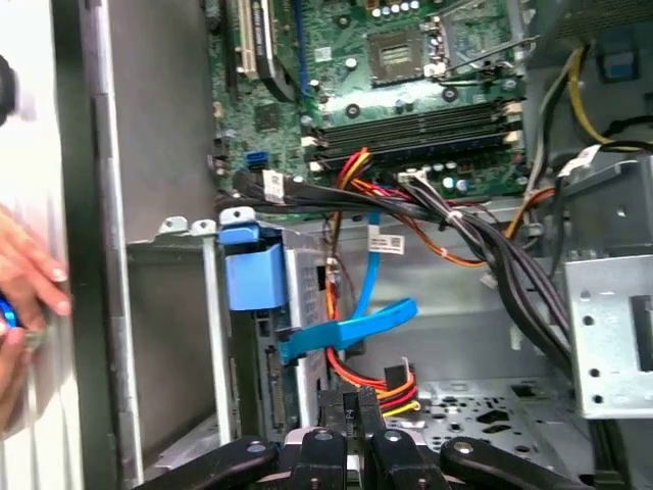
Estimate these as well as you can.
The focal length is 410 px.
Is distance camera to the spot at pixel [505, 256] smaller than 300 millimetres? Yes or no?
yes

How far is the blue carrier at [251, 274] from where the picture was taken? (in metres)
The depth is 0.189 metres.

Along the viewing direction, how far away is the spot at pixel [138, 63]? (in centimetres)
Estimated at 25.3 centimetres.

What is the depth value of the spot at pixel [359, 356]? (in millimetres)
Roughly 326 millimetres from the viewpoint.

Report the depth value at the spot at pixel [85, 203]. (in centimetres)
About 18.9 centimetres from the camera.

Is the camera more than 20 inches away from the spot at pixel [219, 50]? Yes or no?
no

